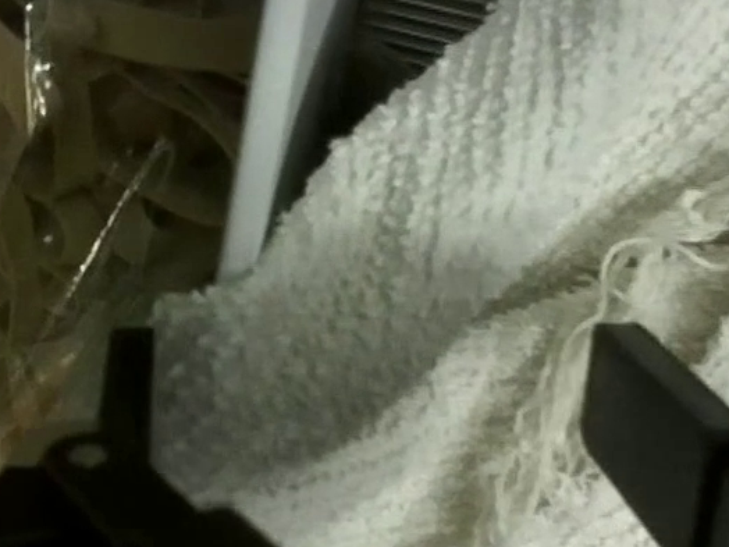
How far is the surface at (x=508, y=461) from the surface at (x=596, y=258), in mm? Roughly is fine. Answer in a sentence.
Answer:
The real-world distance between the surface at (x=508, y=461) and the surface at (x=596, y=258) is approximately 42 mm.
Guess how far the towel near (x=536, y=120) is from the lens. Use mm. Roughly is fine. Answer in a sentence.
Answer:
Along the camera's viewing axis, the towel near (x=536, y=120) is 189 mm out.
Compute the norm of the vector from the surface at (x=302, y=450) to the towel near (x=536, y=120). Use mm. Roughly is fine. Answer in a sentence.
Answer:
The vector from the surface at (x=302, y=450) to the towel near (x=536, y=120) has a length of 72 mm.
Less than 190 mm from the camera: is that where the surface at (x=686, y=397) is?
Answer:
Yes.
From where this photo was taken, how far away is the surface at (x=356, y=394), in mm? Roughly is fine. Answer in a sentence.
Answer:
The surface at (x=356, y=394) lies at roughly 185 mm from the camera.
